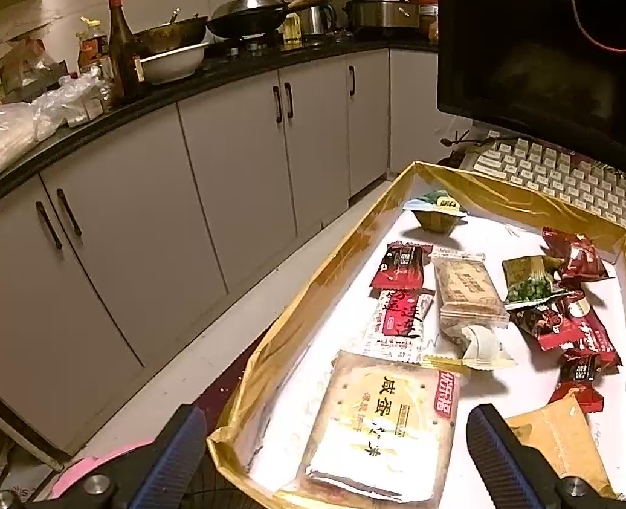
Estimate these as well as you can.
**Question:** The spot at pixel (414,419) or the spot at pixel (90,359), farther from camera?
**Answer:** spot at pixel (90,359)

**Question:** Of the two, the spot at pixel (233,431) and the spot at pixel (212,127), which is closest to the camera?
**Answer:** spot at pixel (233,431)

**Question:** depth from camera for the spot at pixel (446,5)
Give it in millimetres. Digits only.
**Answer:** 357

**Question:** distance from camera to the spot at pixel (483,112) (millimetres)? Digits only.
**Answer:** 422

**Question:** At what distance from the camera does the spot at pixel (405,35) appear (millimetres)? Digits only.
**Answer:** 1496

**Question:** Report the point-to-point distance between the spot at pixel (446,5) and the spot at pixel (233,431). Give it in millimetres. Digits only.
**Answer:** 477

